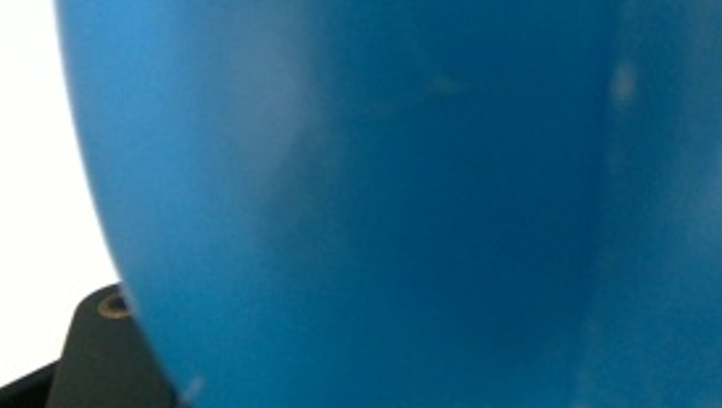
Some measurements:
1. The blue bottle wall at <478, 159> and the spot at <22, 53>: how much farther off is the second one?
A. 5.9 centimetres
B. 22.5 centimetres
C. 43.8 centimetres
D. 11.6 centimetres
B. 22.5 centimetres
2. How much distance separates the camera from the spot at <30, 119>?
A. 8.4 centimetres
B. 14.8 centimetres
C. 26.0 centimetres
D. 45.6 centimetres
C. 26.0 centimetres
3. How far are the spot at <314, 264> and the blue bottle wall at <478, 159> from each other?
1.7 centimetres.
